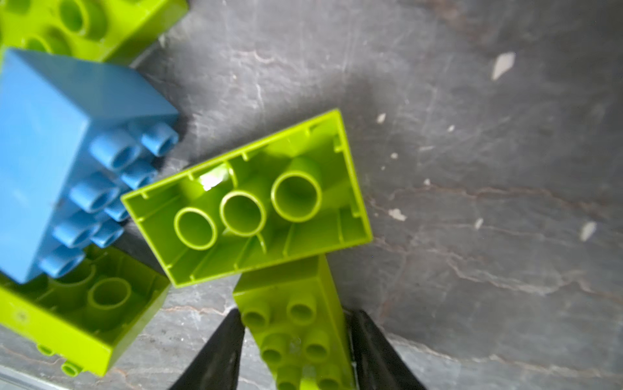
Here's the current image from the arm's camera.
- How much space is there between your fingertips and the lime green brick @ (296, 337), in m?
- 0.020 metres
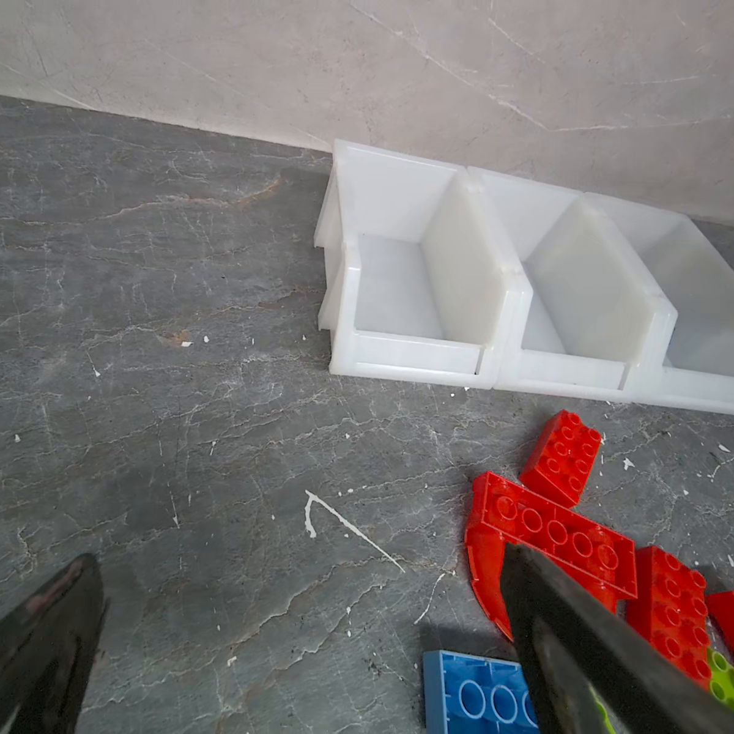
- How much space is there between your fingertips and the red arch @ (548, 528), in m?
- 0.219 metres
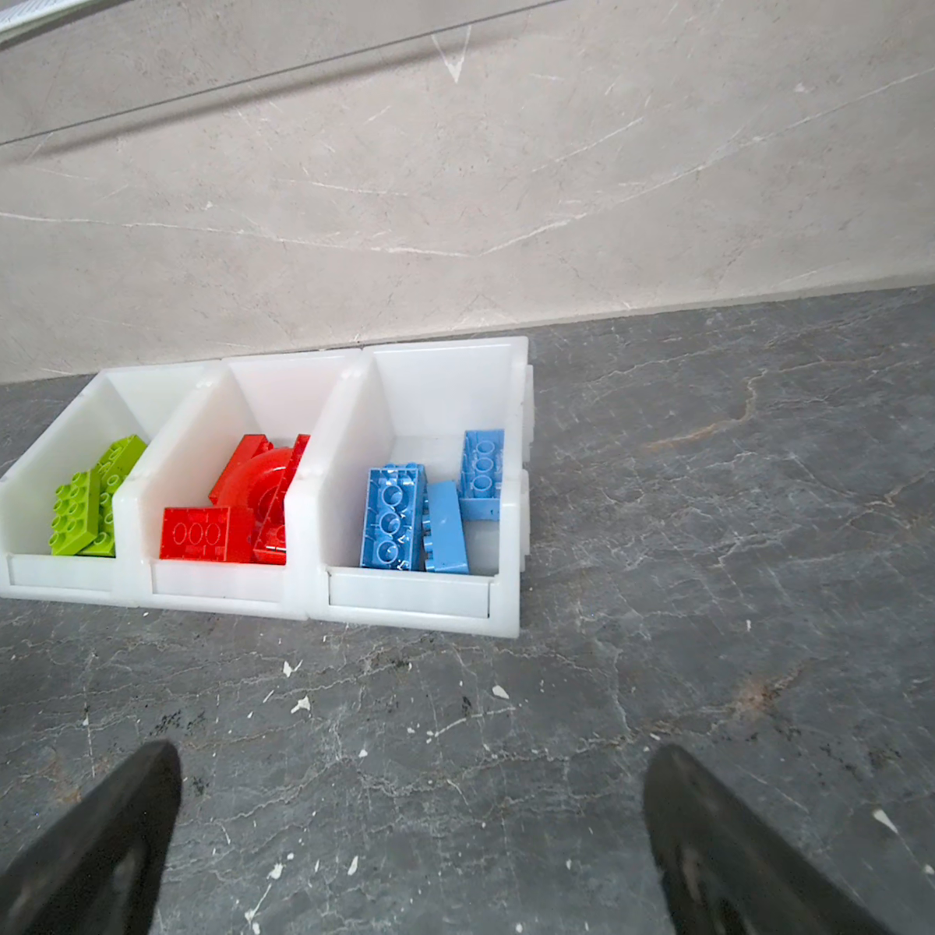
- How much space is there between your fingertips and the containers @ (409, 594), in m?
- 0.188 metres
